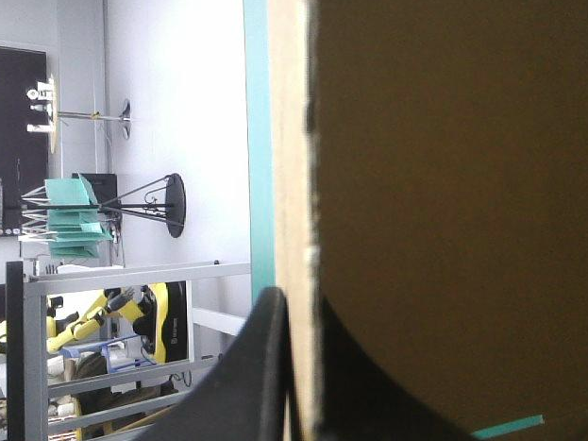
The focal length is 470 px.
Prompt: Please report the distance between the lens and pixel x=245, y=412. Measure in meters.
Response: It's roughly 0.068 meters from the lens.

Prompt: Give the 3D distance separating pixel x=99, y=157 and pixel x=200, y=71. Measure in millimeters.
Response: approx 2069 millimeters

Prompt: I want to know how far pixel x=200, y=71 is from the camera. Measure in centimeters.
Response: 268.3 centimeters, roughly.

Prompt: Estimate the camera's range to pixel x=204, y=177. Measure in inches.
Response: Close to 102.9 inches.

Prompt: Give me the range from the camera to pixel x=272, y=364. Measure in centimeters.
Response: Estimated at 8.3 centimeters.

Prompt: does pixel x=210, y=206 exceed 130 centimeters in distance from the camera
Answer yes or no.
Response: Yes.

